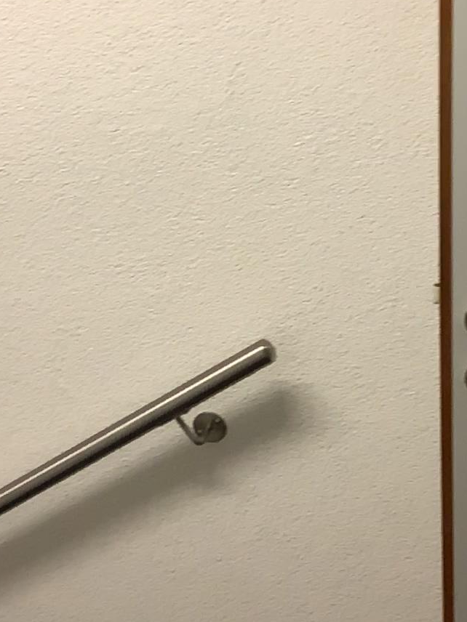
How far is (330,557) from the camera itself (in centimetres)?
205

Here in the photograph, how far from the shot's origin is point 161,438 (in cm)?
203

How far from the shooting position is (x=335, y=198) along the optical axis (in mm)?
1787

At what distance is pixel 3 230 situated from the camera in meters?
1.95

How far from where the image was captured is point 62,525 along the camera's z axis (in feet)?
7.14

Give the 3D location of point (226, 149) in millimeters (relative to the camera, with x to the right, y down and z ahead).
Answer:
(-11, -253, 1800)

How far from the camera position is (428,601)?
6.36 ft

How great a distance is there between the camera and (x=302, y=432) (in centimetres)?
197

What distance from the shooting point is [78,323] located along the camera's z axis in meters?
1.99

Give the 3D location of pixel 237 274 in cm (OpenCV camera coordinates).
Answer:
(1, -6, 188)

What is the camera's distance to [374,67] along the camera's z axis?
1682 millimetres
